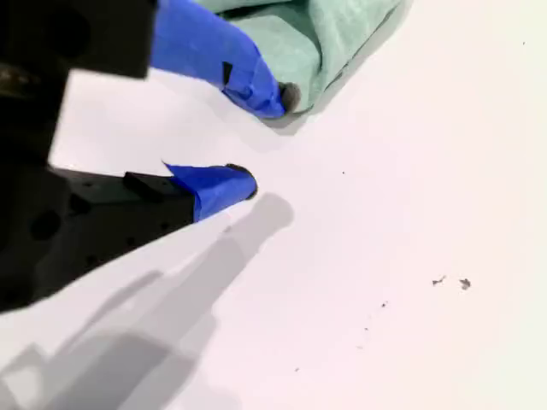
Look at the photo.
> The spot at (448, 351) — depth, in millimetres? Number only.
104
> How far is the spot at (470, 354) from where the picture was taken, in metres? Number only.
0.103
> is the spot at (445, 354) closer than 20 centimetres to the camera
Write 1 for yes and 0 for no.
1
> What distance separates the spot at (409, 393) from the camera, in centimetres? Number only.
10.1
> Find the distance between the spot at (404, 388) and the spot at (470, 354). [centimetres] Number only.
2.1
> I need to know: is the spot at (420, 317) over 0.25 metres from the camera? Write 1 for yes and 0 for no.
0
